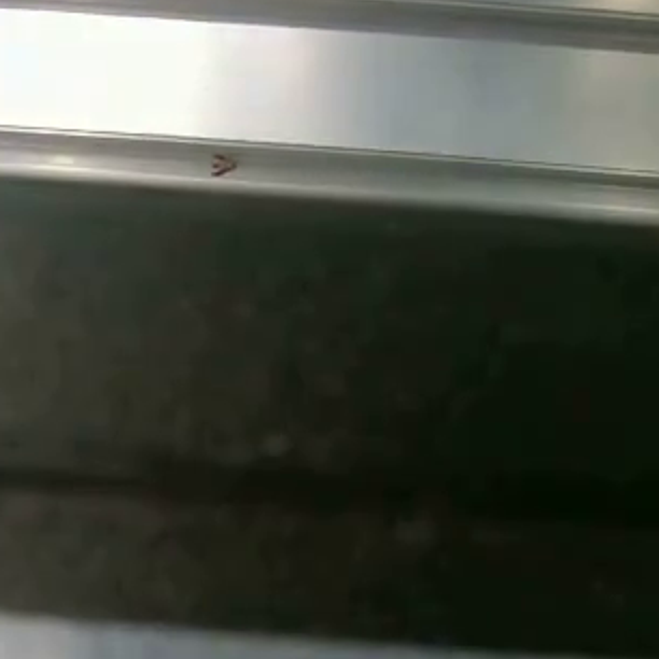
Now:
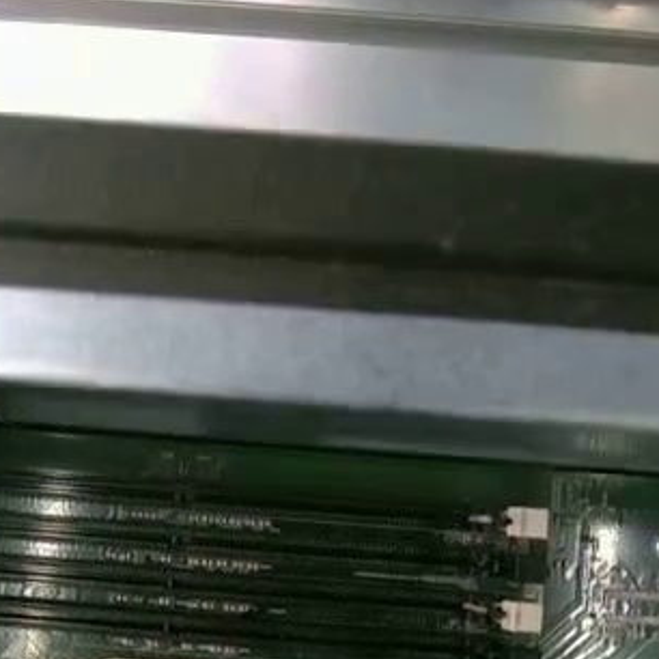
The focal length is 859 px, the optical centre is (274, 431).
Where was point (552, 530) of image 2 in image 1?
hidden
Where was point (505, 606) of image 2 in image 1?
out of view
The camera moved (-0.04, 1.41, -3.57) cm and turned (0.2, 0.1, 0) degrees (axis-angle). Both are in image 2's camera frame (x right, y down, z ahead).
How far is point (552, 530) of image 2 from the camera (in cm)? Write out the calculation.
Match in image 1: hidden, so can't triangulate
Depth by eye: about 20.4 cm
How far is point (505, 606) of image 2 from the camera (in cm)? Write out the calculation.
Match in image 1: out of view, so can't triangulate
Depth by eye: about 19.2 cm
